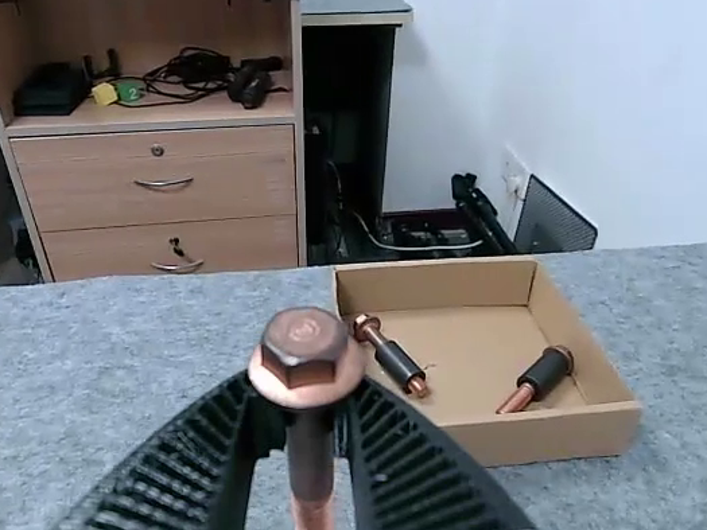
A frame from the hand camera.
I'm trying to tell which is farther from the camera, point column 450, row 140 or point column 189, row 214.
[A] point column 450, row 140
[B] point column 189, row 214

[A]

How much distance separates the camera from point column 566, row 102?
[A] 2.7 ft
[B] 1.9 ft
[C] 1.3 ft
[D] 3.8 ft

[D]

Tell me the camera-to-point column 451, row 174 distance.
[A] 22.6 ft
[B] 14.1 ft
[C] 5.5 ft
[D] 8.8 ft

[C]

